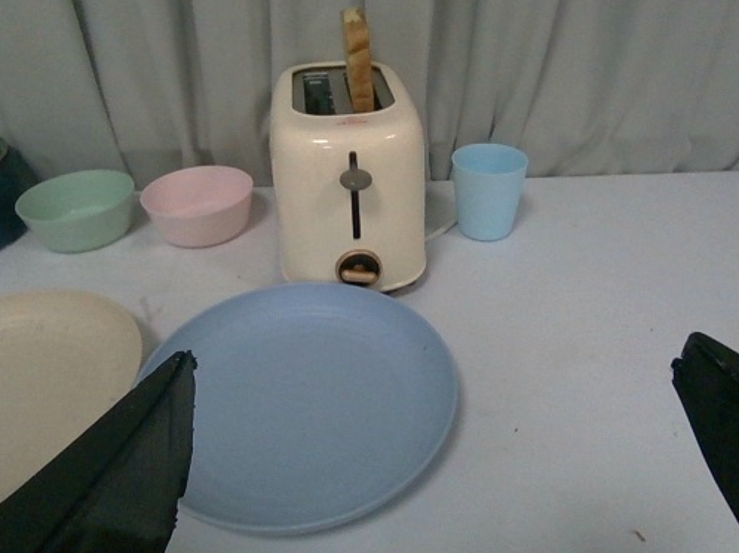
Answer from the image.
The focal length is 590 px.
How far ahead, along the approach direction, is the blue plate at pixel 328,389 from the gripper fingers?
24.4 cm
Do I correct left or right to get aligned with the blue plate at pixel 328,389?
left
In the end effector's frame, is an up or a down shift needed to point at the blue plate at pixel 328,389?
down
